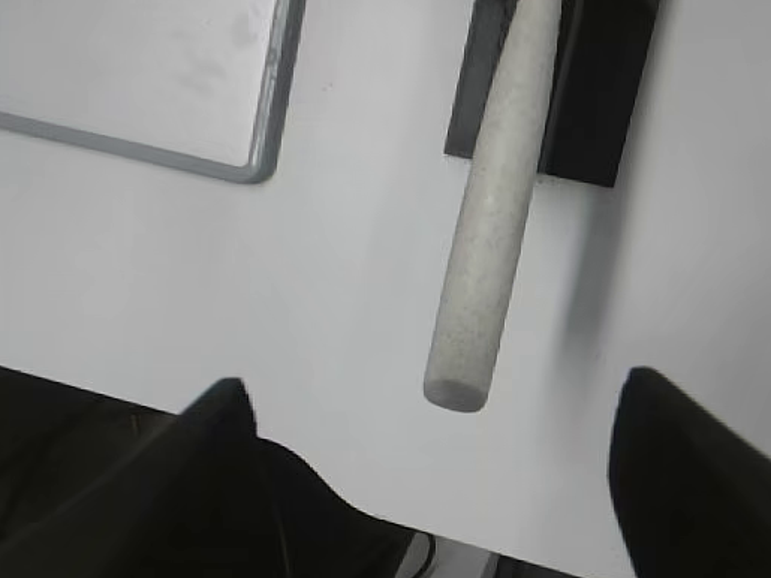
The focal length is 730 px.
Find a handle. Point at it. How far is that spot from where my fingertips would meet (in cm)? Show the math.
Where the fingertips would meet: pixel (436, 432), depth ≈ 12.1 cm
Handle: pixel (488, 238), depth ≈ 19.8 cm
Ahead = object depth − fingertip depth = 19.8 − 12.1 = 7.7 cm
Right of the fingertips ≈ 1.3 cm
Down from the fingertips ≈ -3.6 cm
Total distance = √(ahead² + right² + down²) = √(7.7² + 1.3² + (-3.6)²) = 8.6 cm
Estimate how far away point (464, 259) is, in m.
0.20
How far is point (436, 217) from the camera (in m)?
0.35
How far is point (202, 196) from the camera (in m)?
0.36
